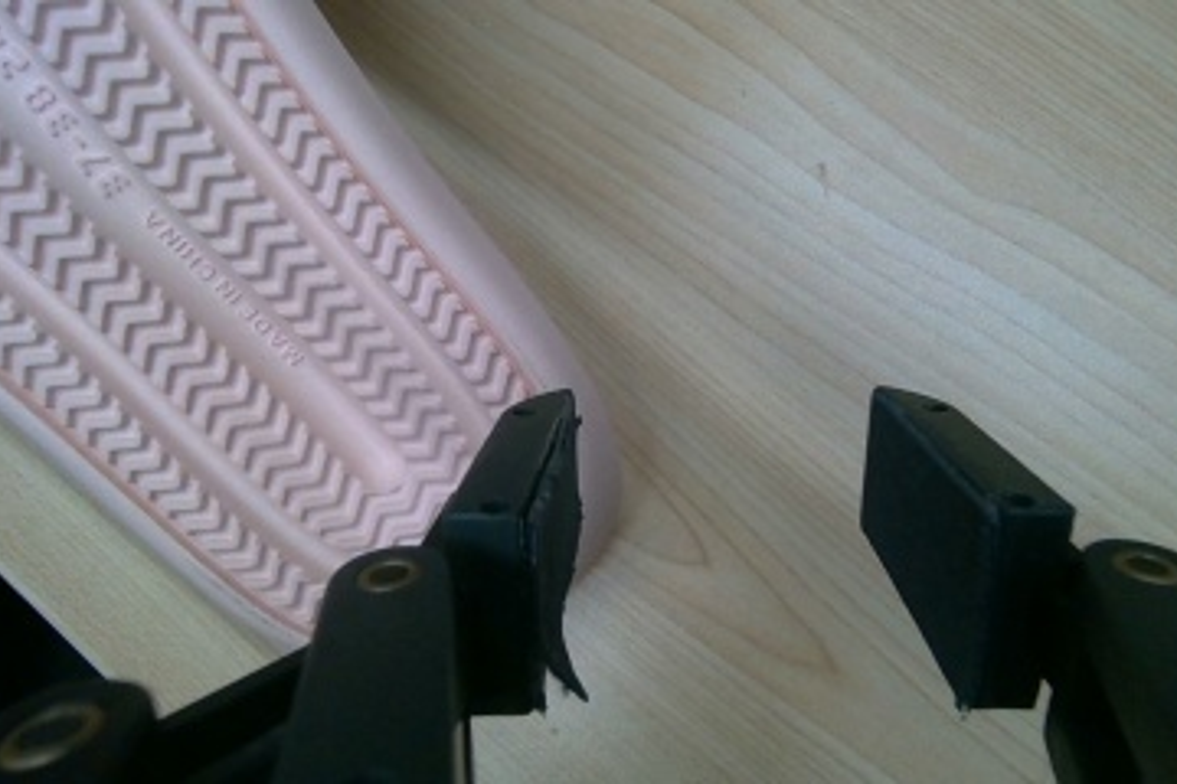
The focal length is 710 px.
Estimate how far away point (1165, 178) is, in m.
0.191
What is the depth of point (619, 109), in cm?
20.1
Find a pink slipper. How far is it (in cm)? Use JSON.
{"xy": [266, 334], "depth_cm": 14.6}
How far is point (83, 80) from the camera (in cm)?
12.6
